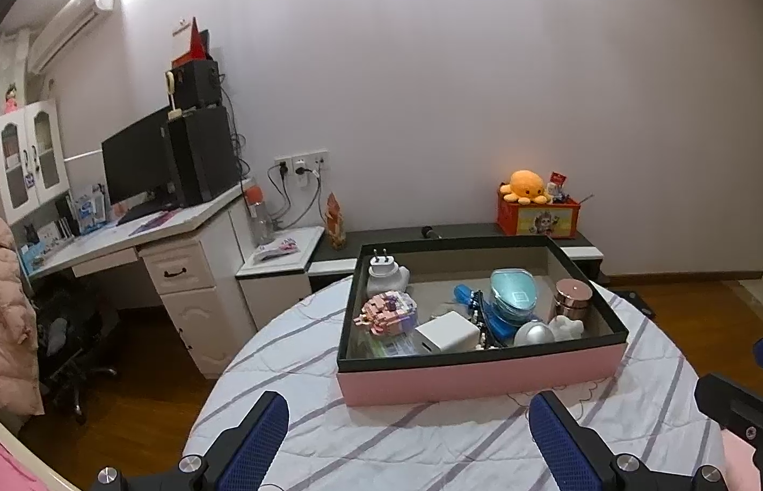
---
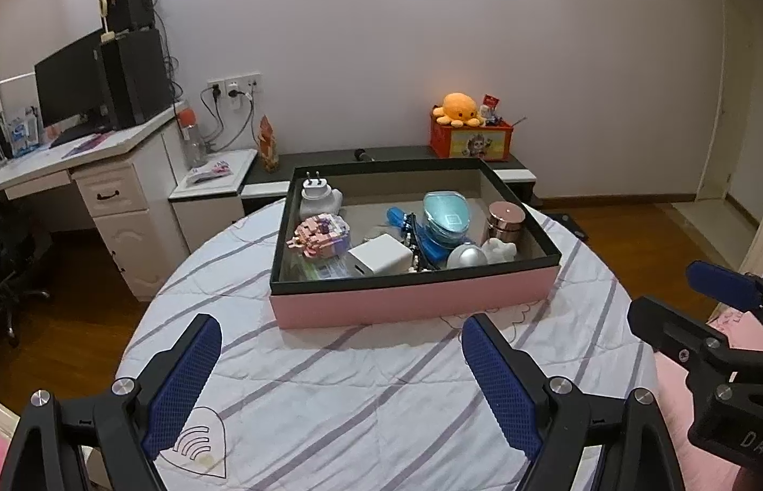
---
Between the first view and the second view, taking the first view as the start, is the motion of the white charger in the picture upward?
Yes.
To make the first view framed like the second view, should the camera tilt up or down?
Down.
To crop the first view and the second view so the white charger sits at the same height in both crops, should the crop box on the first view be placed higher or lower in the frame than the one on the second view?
Lower.
